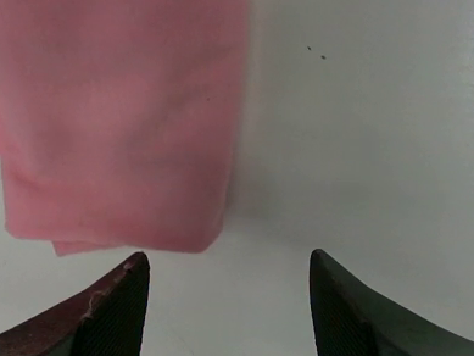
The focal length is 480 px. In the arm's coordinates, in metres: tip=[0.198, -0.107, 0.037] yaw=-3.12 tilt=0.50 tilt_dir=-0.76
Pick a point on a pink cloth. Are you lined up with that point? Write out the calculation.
Pink cloth: pixel (70, 40)
Going straight down, the gripper lands at: (255, 212)
Gap right in the picture ≈ -0.052 m
Gap up in the picture ≈ 0.062 m
Picture right, in the arm's axes = (cos(yaw), sin(yaw)) = (cos(-3.12), sin(-3.12)) = (-1.000, -0.022)
Picture up, in the arm's axes = (-sin(yaw), cos(yaw)) = (0.022, -1.000)
Move = gap right * picture right + gap up * picture up = -0.052 * (-1.000, -0.022) + 0.062 * (0.022, -1.000) = (0.053, -0.061) m
New position = tip + move = (0.198, -0.107) + (0.053, -0.061) = (0.251, -0.168) m
Distance to move = sqrt(0.053^2 + (-0.061)^2) = 0.081 m
Lined up (within 0.02 m)? 0.081 >= 0.02, so no
